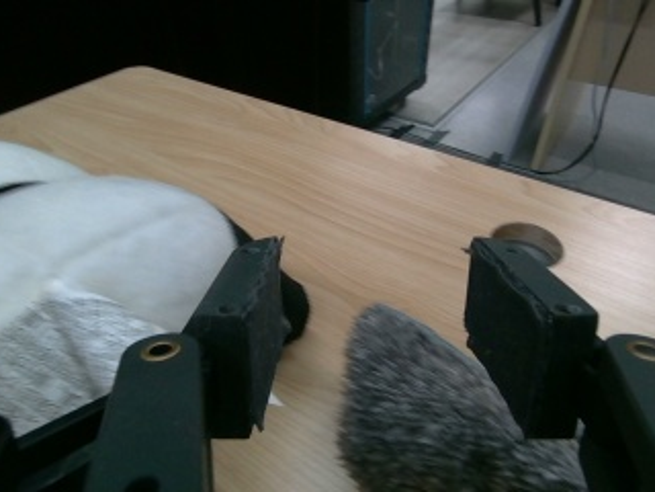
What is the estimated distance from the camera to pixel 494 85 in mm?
2048

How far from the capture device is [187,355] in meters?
0.067

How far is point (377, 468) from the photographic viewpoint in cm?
14.5

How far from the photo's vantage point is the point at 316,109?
151.7 centimetres

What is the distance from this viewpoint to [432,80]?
6.891ft

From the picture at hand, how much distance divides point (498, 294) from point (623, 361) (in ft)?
0.086

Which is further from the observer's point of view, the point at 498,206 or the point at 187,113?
the point at 187,113

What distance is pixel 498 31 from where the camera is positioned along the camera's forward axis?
2604 mm

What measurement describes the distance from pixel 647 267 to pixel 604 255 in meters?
0.026

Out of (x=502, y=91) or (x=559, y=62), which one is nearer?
(x=559, y=62)

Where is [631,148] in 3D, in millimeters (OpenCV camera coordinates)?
(1110, -355, 1582)

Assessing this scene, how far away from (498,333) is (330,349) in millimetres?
174

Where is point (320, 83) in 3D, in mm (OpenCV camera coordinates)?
(-22, -532, 1452)

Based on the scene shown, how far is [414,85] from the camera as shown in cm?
185.7

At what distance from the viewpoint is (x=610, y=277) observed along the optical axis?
0.285 meters

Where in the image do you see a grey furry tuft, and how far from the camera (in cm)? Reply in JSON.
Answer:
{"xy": [418, 404], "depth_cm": 14.9}

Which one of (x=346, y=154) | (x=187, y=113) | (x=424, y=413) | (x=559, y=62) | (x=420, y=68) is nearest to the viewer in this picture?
(x=424, y=413)
